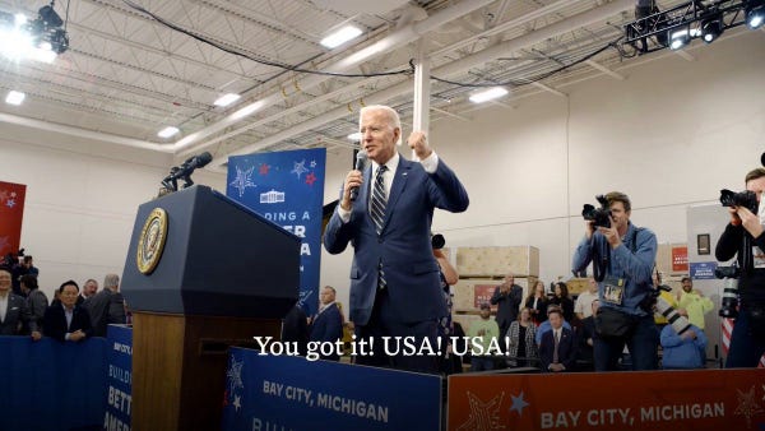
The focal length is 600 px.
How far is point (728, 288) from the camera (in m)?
3.311
